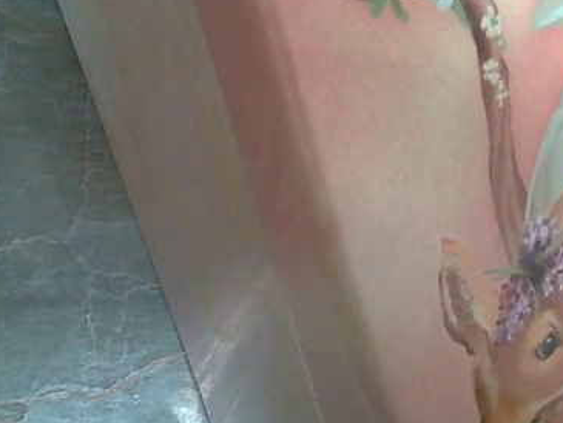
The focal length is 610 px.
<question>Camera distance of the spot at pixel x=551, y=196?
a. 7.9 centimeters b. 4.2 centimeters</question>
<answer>a</answer>
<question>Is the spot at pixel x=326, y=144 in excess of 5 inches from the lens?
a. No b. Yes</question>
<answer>a</answer>
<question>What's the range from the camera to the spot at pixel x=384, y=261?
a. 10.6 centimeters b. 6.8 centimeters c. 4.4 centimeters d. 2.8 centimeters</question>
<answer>b</answer>
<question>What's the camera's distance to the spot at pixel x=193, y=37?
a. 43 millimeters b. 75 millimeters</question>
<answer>b</answer>
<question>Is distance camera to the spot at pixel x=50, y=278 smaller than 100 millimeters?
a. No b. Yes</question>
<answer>a</answer>
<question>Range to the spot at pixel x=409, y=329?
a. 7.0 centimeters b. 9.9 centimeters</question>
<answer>a</answer>
